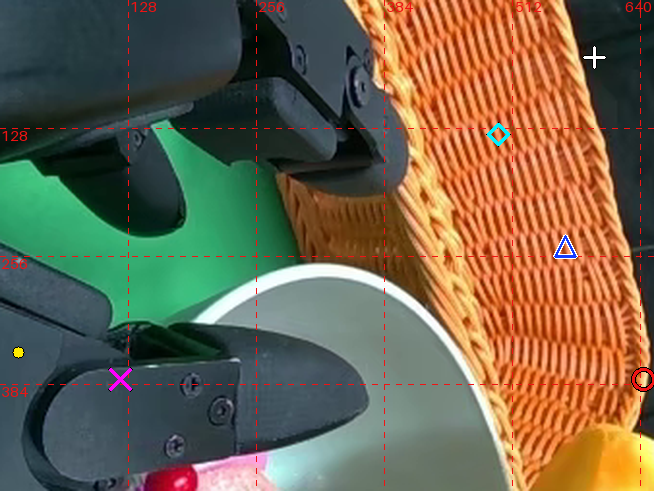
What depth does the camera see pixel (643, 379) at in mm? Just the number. 432
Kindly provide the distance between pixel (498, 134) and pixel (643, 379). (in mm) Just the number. 159
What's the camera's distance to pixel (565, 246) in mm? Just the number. 436
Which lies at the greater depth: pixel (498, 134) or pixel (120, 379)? pixel (498, 134)
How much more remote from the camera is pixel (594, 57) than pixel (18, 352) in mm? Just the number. 756
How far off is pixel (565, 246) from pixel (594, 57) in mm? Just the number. 491
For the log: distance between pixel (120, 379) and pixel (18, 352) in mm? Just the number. 16
